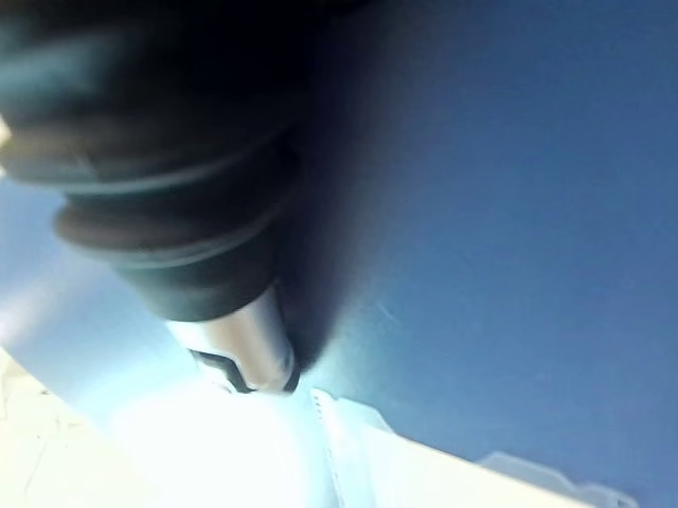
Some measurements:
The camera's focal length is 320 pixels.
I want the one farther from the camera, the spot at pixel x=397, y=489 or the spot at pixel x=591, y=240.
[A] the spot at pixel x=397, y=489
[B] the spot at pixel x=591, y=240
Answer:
A
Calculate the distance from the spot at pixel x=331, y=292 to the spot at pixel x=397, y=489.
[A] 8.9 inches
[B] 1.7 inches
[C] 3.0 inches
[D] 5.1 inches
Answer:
C
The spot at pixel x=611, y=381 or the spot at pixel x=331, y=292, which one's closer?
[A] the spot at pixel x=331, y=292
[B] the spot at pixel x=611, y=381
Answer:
B
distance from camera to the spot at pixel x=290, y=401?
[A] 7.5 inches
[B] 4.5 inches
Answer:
B
